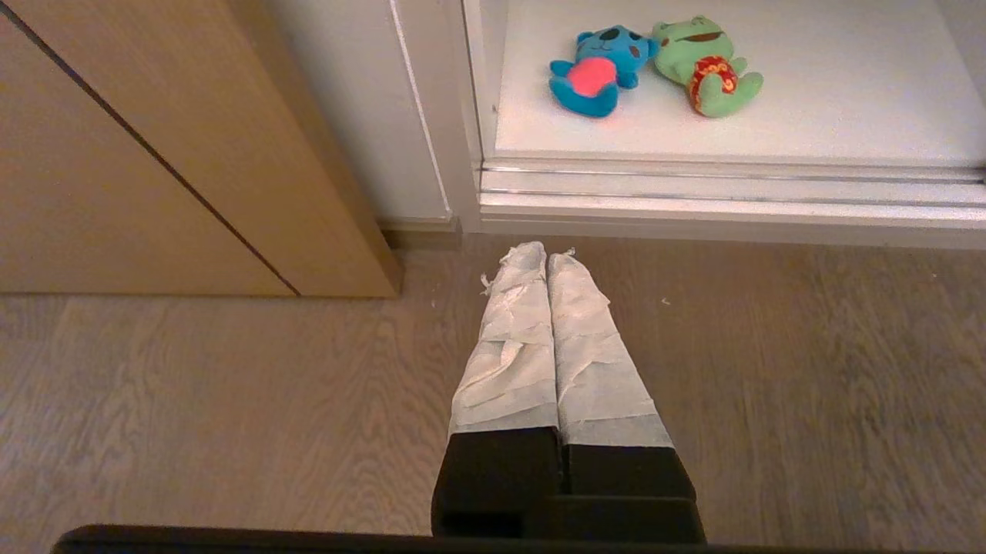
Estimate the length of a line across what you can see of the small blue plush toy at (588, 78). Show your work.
True span ≈ 16.3 cm
Endpoints: (563, 105), (634, 32)
Span in pixels = √((634 - 563)² + (105 - 32)²) = 102 px
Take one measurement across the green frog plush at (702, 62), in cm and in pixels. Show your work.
True span ≈ 10.5 cm
Endpoints: (680, 84), (728, 38)
Span in pixels = √((728 - 680)² + (84 - 38)²) = 66 px
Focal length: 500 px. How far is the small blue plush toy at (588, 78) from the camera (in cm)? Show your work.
Distance from the camera = focal length · true span / span in pixels = 500 · 16.3 / 102 = 79.9 cm
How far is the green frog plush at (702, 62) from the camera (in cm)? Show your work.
Distance from the camera = focal length · true span / span in pixels = 500 · 10.5 / 66 = 79.5 cm
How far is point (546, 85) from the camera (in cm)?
88.4
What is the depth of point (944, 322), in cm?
74.8
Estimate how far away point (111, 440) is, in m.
0.757
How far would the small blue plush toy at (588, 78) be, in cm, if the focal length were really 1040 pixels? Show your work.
Distance from the camera = focal length · true span / span in pixels = 1040 · 16.3 / 102 = 166.2 cm
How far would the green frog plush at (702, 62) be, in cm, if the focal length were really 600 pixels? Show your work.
Distance from the camera = focal length · true span / span in pixels = 600 · 10.5 / 66 = 95.5 cm
